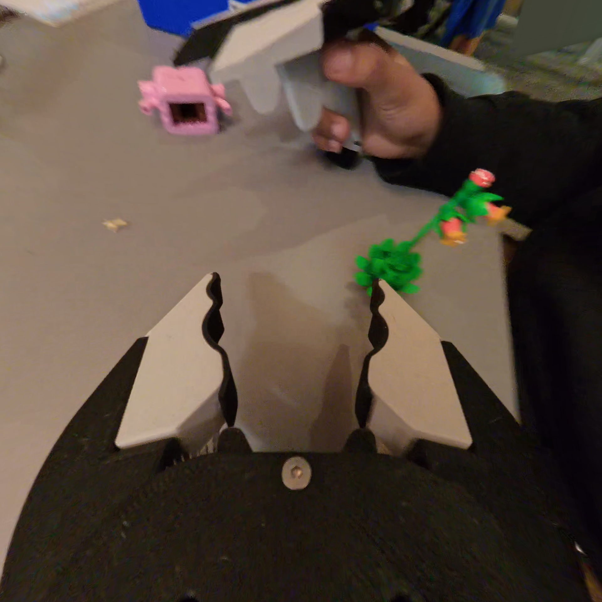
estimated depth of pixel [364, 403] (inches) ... 3.0
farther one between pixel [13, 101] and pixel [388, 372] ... pixel [13, 101]
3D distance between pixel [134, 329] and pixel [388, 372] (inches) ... 6.3
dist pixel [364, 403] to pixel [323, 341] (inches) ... 4.0
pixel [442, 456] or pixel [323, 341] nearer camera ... pixel [442, 456]
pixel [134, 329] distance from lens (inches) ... 6.4
